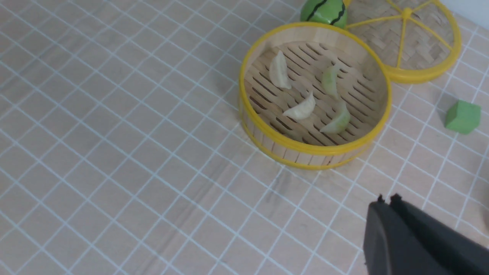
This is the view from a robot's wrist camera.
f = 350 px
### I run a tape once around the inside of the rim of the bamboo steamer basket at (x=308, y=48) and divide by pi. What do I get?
About 0.210 m.

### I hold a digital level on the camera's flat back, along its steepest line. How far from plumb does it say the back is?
About 64 deg.

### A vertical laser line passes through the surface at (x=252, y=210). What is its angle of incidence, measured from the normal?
About 0 deg.

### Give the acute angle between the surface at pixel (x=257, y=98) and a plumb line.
About 80 deg.

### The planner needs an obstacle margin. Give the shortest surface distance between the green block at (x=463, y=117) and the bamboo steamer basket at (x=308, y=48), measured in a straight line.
About 0.110 m.

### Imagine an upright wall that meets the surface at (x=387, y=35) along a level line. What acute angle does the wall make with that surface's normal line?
About 10 deg.

